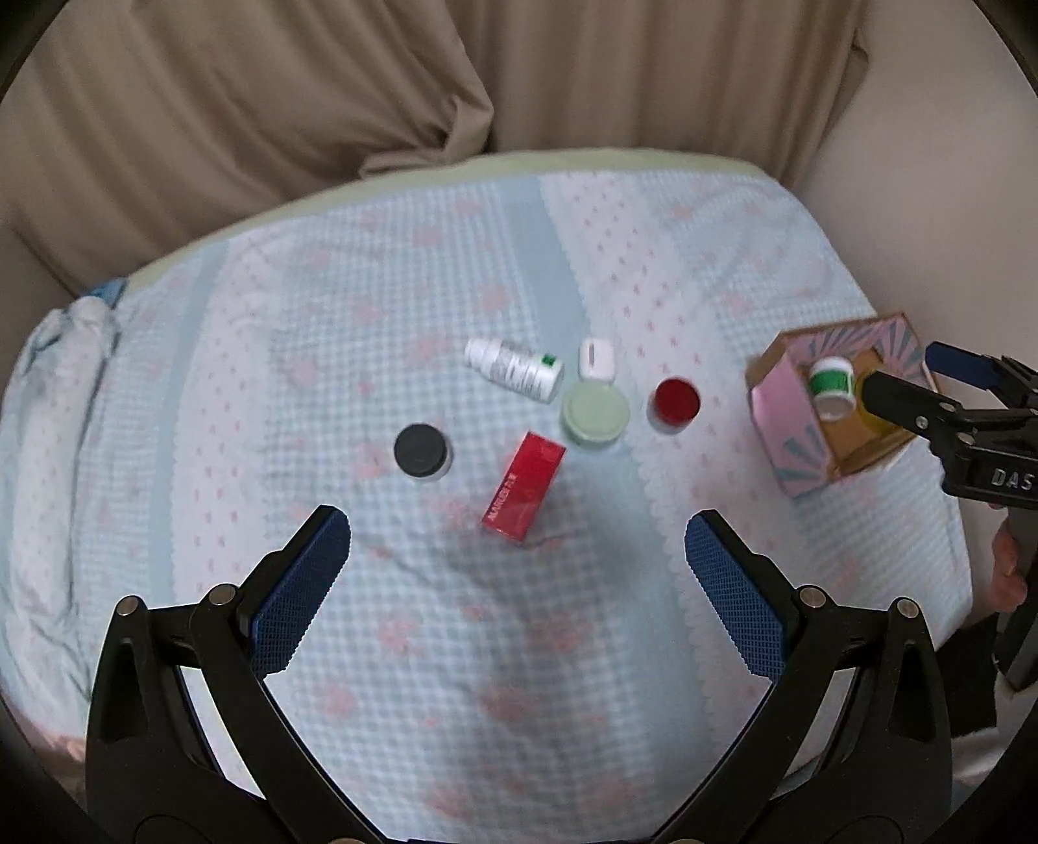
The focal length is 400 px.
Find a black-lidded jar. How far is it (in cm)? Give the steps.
Position in the image: (422, 450)
Edges: (421, 423), (421, 478)
Span in pixels = 478 - 423 = 55 px
Actual span ≈ 5.2 cm
Distance = focal length · actual span / span in pixels = 400 · 5.2 / 55 = 37.8 cm
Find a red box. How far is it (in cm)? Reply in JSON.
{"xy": [524, 485], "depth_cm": 35.5}
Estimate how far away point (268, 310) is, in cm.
47.7
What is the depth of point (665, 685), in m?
0.291
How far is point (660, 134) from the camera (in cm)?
69.4
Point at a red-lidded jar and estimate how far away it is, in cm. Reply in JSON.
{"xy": [675, 401], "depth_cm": 39.0}
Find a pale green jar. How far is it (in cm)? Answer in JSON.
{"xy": [595, 411], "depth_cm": 38.6}
